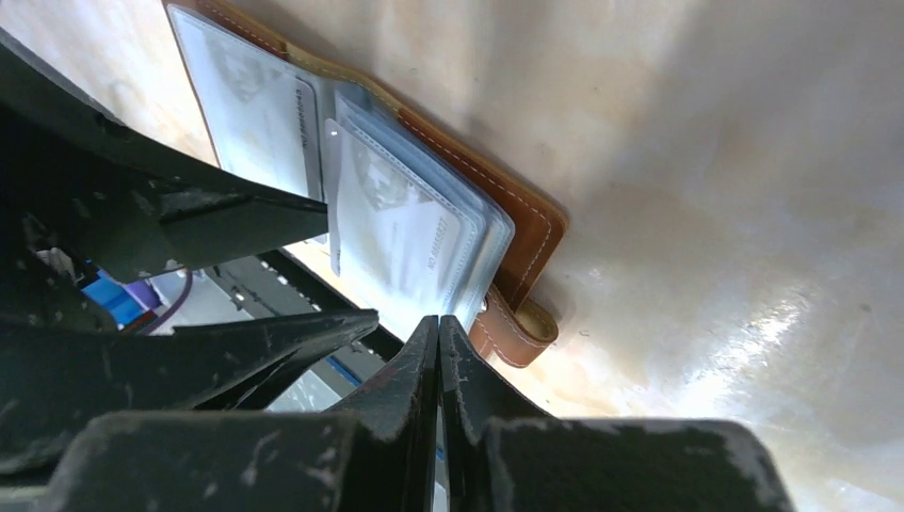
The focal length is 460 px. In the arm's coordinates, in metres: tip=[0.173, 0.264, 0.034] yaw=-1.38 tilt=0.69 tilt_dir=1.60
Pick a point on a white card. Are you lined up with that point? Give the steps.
White card: pixel (258, 104)
Going straight down, the gripper lands at: (483, 281)
Error right in the picture ≈ -0.090 m
Error up in the picture ≈ 0.043 m
Picture right, in the arm's axes = (cos(yaw), sin(yaw)) = (cos(-1.38), sin(-1.38)) = (0.190, -0.982)
Picture up, in the arm's axes = (-sin(yaw), cos(yaw)) = (0.982, 0.190)
Move = error right × picture right + error up × picture up = -0.090 × (0.190, -0.982) + 0.043 × (0.982, 0.190) = (0.025, 0.097) m
Goal = tip + move = (0.173, 0.264) + (0.025, 0.097) = (0.198, 0.361) m
Distance to move = √(0.025² + 0.097²) = 0.100 m
Lined up (within 0.02 m)? 0.100 ≥ 0.02, so no
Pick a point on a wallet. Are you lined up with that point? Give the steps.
Wallet: pixel (513, 328)
Going straight down, the gripper lands at: (483, 281)
Error right in the picture ≈ 0.021 m
Error up in the picture ≈ 0.001 m
Picture right, in the arm's axes = (cos(yaw), sin(yaw)) = (cos(-1.38), sin(-1.38)) = (0.190, -0.982)
Picture up, in the arm's axes = (-sin(yaw), cos(yaw)) = (0.982, 0.190)
Move = error right × picture right + error up × picture up = 0.021 × (0.190, -0.982) + 0.001 × (0.982, 0.190) = (0.005, -0.020) m
Goal = tip + move = (0.173, 0.264) + (0.005, -0.020) = (0.178, 0.244) m
Distance to move = √(0.005² + (-0.020)²) = 0.021 m
Lined up (within 0.02 m)? 0.021 ≥ 0.02, so no
